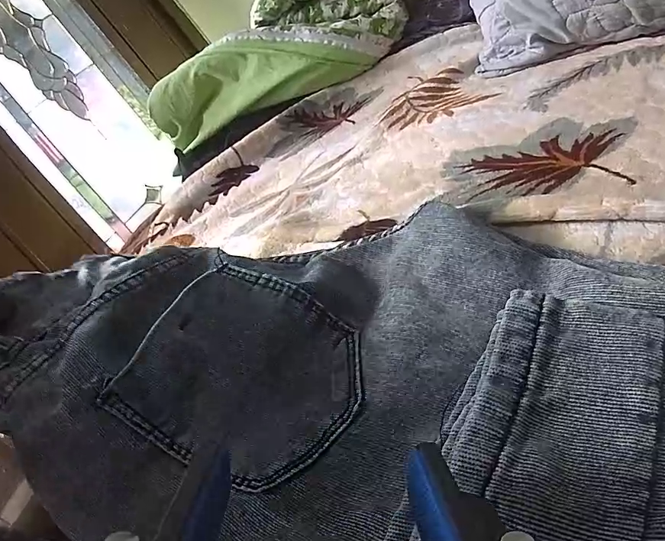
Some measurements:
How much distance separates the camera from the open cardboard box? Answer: Open cardboard box not visible.
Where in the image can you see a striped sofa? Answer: Not in view.
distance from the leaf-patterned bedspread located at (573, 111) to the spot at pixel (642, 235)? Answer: 17.3 centimetres.
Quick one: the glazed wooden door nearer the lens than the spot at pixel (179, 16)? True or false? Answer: True.
